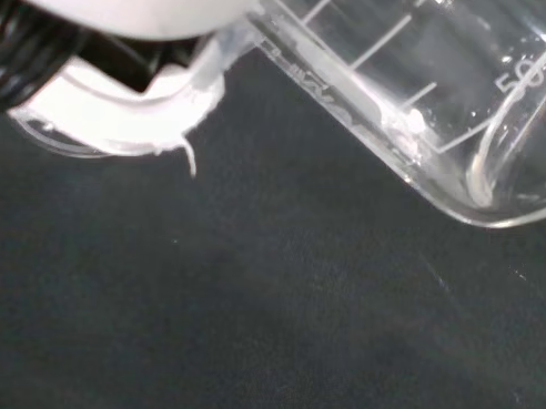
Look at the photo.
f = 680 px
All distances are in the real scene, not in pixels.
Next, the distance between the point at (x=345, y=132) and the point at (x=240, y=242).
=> around 6.4 cm
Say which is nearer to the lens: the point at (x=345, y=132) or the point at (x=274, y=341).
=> the point at (x=274, y=341)
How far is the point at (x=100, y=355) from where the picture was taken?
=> around 21.5 cm
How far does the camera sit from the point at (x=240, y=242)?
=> around 24.0 cm
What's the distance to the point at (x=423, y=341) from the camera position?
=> around 24.4 cm
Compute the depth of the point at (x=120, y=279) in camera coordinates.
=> around 22.5 cm
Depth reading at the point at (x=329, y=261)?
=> around 24.6 cm
